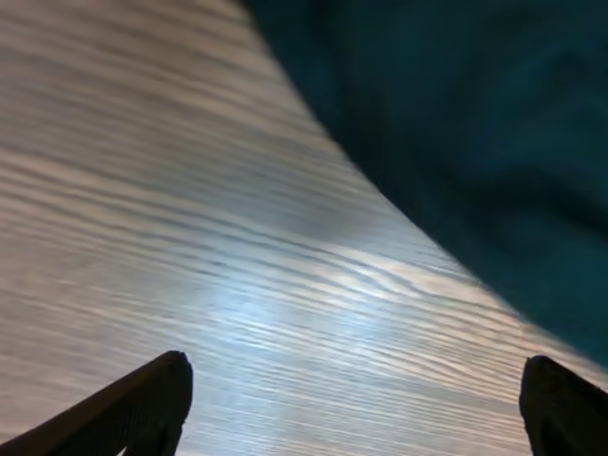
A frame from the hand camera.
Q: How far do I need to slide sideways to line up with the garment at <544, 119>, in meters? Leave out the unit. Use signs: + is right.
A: 0.08
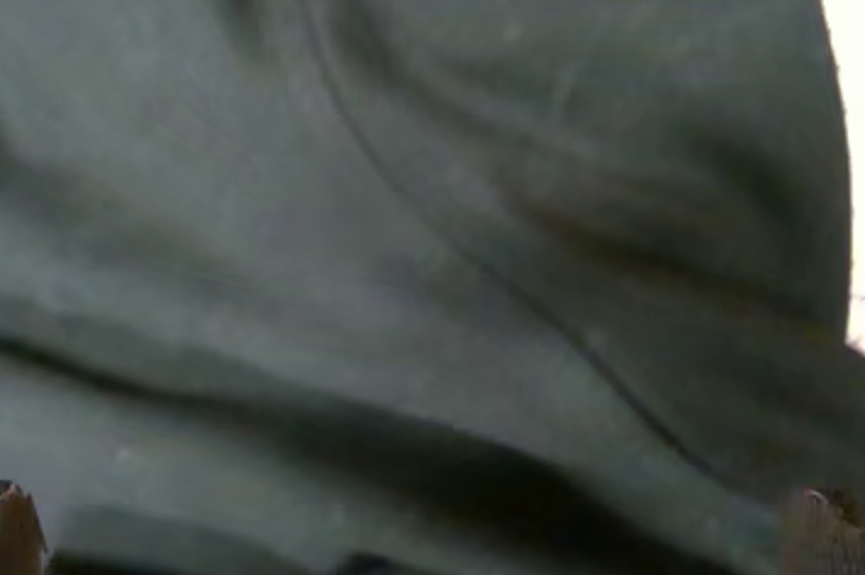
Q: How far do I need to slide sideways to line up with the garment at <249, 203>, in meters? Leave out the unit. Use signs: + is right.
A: -0.04
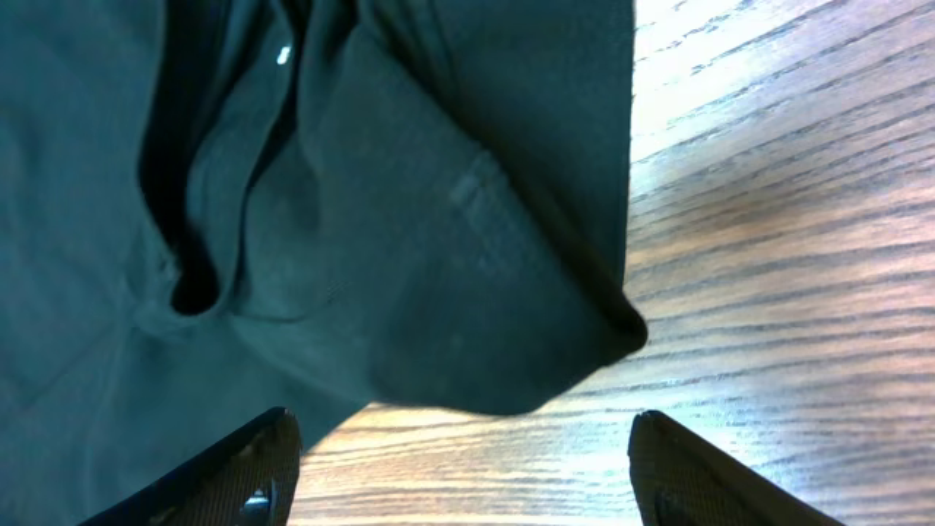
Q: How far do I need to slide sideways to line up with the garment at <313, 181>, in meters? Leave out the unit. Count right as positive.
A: -0.04
